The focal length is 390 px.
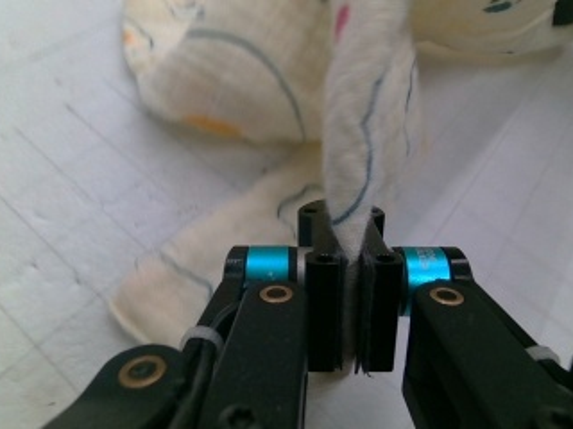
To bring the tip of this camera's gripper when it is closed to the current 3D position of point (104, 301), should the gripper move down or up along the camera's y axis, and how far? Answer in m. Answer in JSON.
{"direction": "down", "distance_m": 0.019}

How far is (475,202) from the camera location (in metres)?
0.16

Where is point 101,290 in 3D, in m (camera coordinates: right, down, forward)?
(-0.057, 0.023, 0.121)

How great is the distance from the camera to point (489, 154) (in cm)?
18.0

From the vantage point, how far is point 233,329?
0.203ft

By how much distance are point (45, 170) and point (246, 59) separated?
0.08m

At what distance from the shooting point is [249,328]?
0.204ft

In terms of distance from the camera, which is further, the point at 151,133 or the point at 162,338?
the point at 151,133

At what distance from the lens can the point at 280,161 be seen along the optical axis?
0.516ft

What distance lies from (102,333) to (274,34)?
0.11m

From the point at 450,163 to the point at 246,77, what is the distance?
0.319ft

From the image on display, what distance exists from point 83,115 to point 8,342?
0.09 m

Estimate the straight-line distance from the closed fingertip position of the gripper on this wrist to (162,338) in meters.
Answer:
0.06

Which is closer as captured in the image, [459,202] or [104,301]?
[104,301]

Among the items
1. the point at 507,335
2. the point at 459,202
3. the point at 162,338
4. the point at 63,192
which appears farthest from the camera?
the point at 459,202

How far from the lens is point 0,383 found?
0.10 meters

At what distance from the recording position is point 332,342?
8.2cm

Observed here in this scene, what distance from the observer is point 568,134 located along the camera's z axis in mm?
196

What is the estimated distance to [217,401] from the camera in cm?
4.9

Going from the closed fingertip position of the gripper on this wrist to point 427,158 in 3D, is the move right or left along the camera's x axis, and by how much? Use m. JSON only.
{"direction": "right", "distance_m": 0.050}

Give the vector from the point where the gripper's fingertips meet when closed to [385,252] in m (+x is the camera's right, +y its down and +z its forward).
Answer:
(0.007, 0.001, -0.032)

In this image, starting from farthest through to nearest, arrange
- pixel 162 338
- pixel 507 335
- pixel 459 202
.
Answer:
pixel 459 202
pixel 162 338
pixel 507 335

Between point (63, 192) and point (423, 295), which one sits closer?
point (423, 295)

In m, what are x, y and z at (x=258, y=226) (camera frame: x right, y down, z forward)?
(-0.010, 0.004, 0.138)

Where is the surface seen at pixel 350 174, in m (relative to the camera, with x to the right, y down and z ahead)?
(0.016, -0.010, 0.097)

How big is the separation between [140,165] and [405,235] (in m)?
0.10
